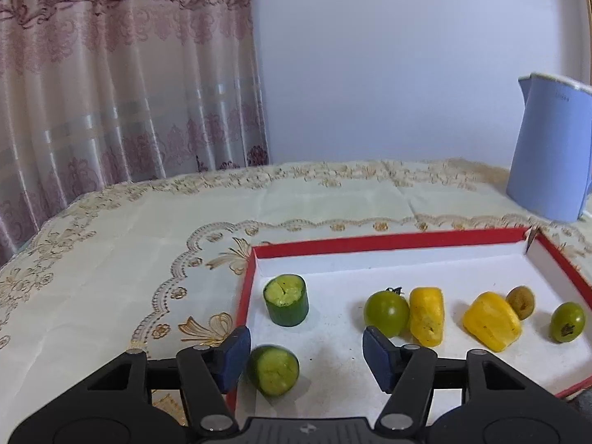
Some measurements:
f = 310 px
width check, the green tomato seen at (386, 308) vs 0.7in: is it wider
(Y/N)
Y.
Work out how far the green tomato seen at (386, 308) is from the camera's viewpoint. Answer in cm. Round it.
21cm.
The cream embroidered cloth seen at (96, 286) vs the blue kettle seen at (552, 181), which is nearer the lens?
The cream embroidered cloth.
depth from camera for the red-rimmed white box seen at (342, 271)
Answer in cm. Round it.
29cm.
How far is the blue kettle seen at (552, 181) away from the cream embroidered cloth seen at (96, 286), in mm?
650mm.
